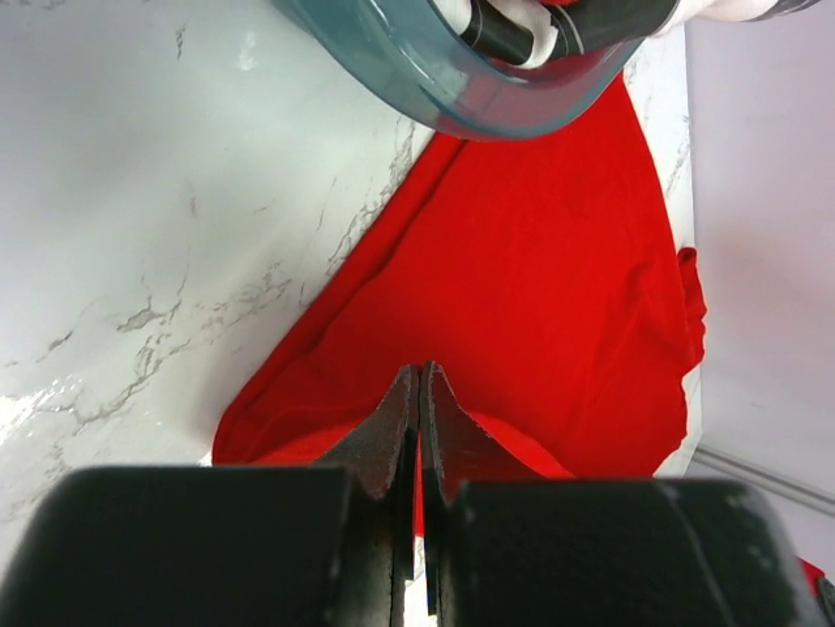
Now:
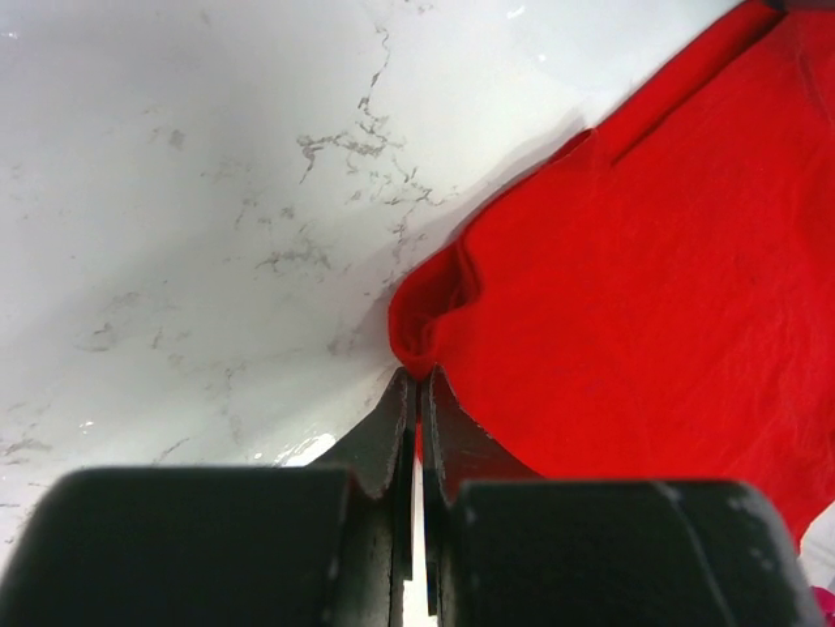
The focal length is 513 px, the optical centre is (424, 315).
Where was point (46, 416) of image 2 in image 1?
out of view
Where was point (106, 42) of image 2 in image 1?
out of view
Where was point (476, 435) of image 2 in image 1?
on the gripper
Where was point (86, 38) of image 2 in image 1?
out of view
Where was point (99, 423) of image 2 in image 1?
out of view
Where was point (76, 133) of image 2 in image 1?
out of view
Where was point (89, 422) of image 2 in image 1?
out of view
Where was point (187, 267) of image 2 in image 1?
out of view
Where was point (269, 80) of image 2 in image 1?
out of view
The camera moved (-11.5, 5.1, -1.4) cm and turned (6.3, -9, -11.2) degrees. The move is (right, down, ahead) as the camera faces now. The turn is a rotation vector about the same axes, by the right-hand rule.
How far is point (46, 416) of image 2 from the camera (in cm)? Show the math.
Match in image 1: out of view, so can't triangulate
Depth ≈ 11.1 cm
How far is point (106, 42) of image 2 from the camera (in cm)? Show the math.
Match in image 1: out of view, so can't triangulate
Depth ≈ 9.8 cm
